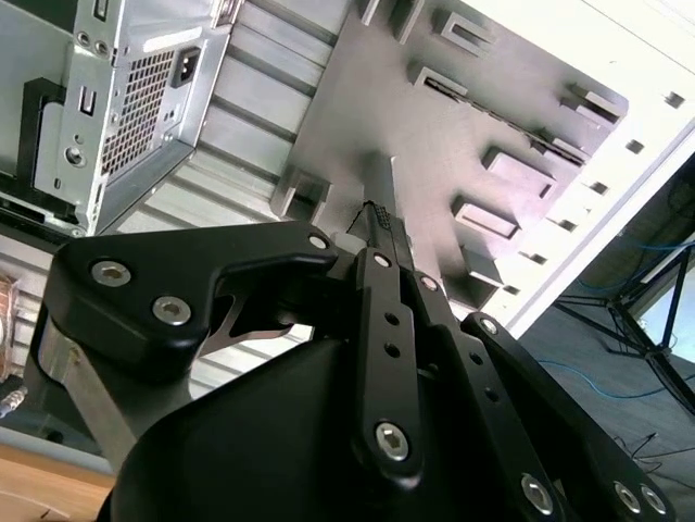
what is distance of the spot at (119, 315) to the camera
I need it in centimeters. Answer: approximately 6.9cm
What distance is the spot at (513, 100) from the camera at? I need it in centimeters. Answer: approximately 31.9cm
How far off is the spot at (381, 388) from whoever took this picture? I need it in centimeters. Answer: approximately 7.4cm
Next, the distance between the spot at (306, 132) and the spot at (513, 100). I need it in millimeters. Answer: approximately 158mm
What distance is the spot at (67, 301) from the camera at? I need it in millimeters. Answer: approximately 72mm
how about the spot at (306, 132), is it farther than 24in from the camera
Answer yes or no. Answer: no
